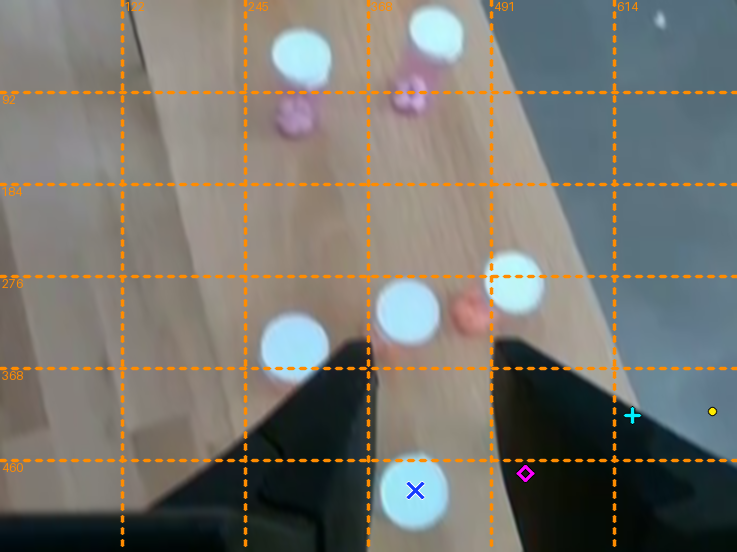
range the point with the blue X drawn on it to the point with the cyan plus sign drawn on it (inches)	7.7
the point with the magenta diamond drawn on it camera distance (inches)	3.5
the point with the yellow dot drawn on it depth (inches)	56.0
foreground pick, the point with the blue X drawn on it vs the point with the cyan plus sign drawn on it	point with the cyan plus sign drawn on it
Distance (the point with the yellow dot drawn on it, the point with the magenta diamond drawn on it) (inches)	59.8
